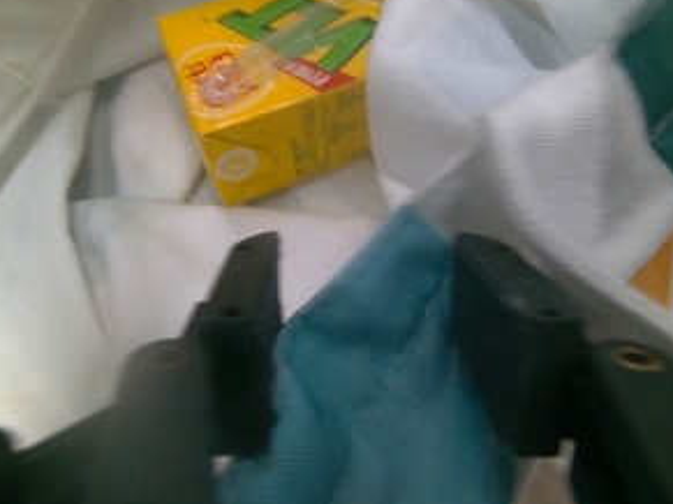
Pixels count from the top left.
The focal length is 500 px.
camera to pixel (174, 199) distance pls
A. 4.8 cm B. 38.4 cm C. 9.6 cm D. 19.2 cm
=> D. 19.2 cm
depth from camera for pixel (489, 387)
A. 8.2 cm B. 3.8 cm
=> A. 8.2 cm
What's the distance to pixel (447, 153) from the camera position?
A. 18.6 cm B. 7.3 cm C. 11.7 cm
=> C. 11.7 cm
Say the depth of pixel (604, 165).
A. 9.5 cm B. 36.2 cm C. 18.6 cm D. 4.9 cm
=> A. 9.5 cm
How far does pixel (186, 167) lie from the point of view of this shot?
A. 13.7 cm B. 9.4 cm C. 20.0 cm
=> C. 20.0 cm
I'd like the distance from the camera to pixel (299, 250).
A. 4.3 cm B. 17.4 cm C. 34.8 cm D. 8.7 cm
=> B. 17.4 cm
